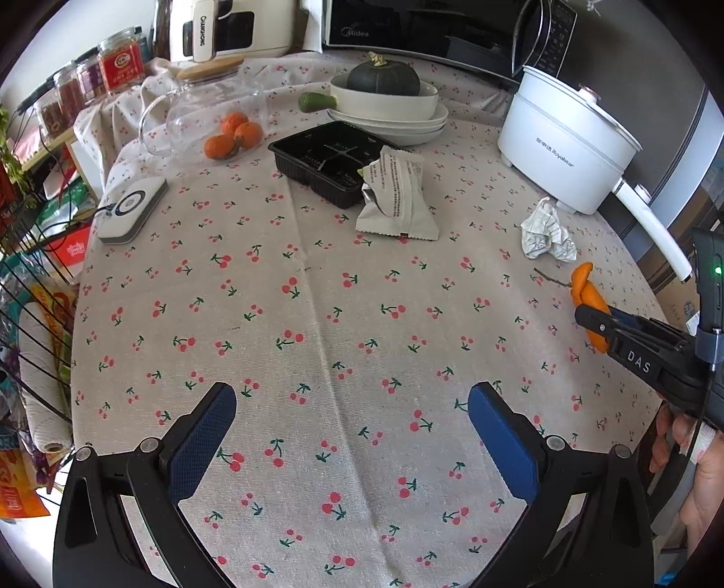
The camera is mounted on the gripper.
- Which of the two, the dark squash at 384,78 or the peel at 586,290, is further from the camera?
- The dark squash is further.
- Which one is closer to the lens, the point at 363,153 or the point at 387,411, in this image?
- Closer: the point at 387,411
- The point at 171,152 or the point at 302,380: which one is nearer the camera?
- The point at 302,380 is closest.
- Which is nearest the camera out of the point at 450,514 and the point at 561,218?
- I'd say the point at 450,514.
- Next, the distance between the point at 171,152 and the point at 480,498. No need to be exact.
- roughly 507 mm
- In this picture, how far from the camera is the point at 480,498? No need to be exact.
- 133 mm.
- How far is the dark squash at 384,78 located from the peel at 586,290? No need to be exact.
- About 330 mm.
